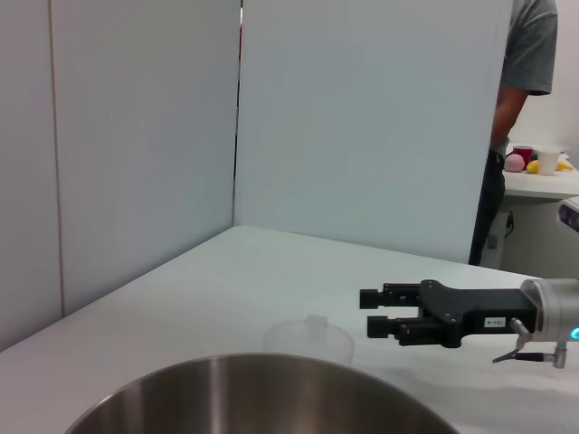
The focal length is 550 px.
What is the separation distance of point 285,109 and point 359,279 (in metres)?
0.305

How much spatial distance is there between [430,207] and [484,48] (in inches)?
9.31

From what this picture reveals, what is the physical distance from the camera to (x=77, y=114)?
575mm

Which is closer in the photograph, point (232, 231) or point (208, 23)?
point (208, 23)

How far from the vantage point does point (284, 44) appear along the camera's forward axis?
85.0 centimetres

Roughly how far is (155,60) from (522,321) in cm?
50.1

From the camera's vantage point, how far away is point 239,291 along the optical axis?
0.690 metres

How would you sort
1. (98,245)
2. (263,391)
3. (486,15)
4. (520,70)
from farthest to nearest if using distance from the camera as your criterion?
(520,70)
(486,15)
(98,245)
(263,391)

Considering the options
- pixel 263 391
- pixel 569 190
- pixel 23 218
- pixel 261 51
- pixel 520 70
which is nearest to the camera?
pixel 263 391

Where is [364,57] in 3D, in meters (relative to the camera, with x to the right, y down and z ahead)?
(0.119, -0.239, 0.816)

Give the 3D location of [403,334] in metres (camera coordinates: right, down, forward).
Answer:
(0.098, 0.095, 0.453)

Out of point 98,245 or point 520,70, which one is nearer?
point 98,245

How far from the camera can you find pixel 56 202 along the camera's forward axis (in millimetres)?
571

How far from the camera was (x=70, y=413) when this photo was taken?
0.444 meters

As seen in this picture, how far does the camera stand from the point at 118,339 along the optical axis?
0.560 m

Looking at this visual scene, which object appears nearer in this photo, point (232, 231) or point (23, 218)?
point (23, 218)

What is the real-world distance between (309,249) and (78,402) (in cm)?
46.7

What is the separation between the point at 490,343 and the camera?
0.599 meters

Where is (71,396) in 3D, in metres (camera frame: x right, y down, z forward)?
(-0.177, 0.149, 0.466)

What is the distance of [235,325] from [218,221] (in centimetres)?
33.2

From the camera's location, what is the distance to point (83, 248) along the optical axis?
620 mm

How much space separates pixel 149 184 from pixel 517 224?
4.410 feet

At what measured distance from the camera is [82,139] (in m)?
0.589
